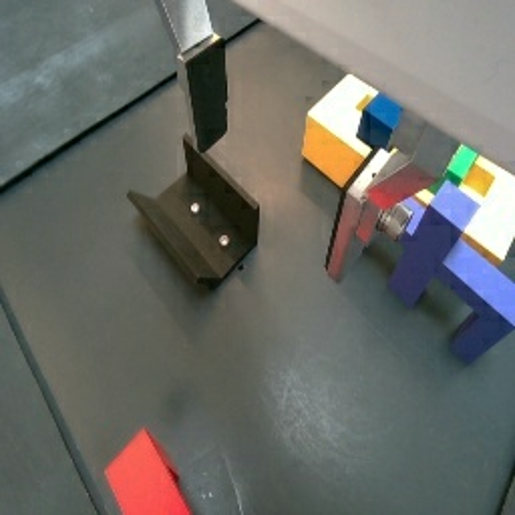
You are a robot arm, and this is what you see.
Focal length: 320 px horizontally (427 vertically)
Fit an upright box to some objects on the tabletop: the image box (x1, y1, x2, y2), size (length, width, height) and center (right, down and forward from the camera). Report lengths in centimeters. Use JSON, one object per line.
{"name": "black metal bracket", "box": [127, 135, 260, 288], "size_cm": [12.1, 8.7, 4.7], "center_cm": [-7.0, -3.4, 34.5]}

